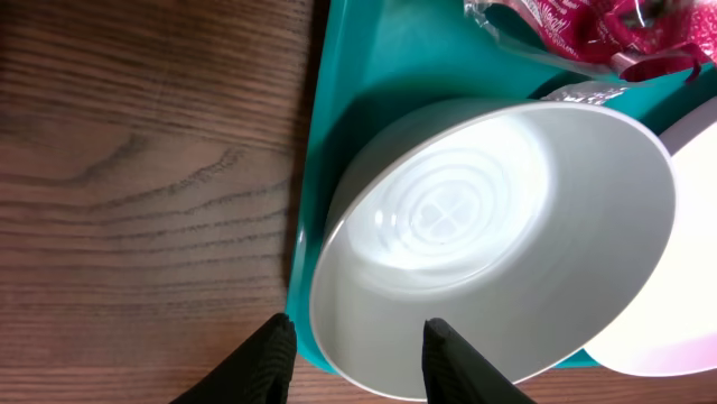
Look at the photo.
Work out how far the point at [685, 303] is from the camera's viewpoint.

22.4 centimeters

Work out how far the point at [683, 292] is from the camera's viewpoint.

21.9 centimeters

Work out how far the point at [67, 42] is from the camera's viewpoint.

10.2 centimeters

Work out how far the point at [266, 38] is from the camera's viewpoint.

11.1 centimeters

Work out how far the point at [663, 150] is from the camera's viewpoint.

9.5 centimeters

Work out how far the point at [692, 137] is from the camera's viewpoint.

13.9 centimeters

